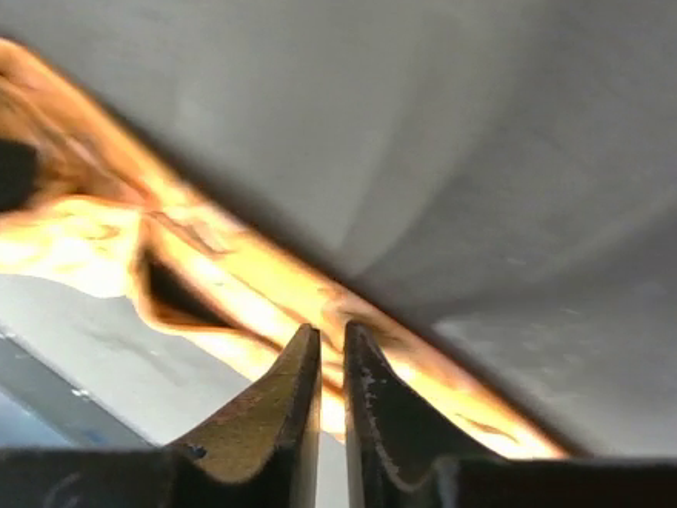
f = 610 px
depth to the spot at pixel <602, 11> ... 2.9 inches.
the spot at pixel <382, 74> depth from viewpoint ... 3.8 inches.
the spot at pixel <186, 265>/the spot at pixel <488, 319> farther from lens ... The spot at pixel <186, 265>.
